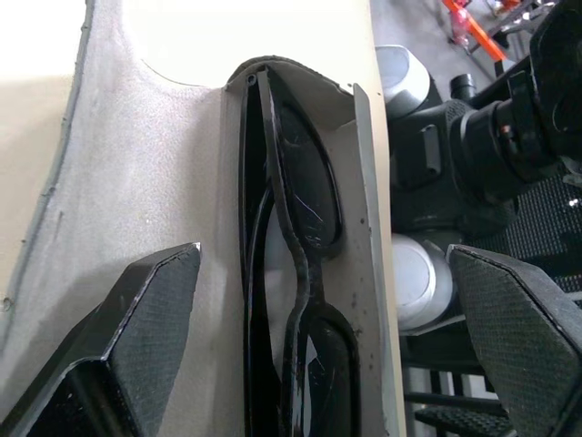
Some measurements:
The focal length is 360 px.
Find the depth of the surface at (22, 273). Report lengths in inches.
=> 3.0
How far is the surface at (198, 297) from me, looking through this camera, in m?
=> 0.105
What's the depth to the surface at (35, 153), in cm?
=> 9.0
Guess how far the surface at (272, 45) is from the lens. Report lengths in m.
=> 0.157
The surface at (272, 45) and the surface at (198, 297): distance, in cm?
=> 11.5
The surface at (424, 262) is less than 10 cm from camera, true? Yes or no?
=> no
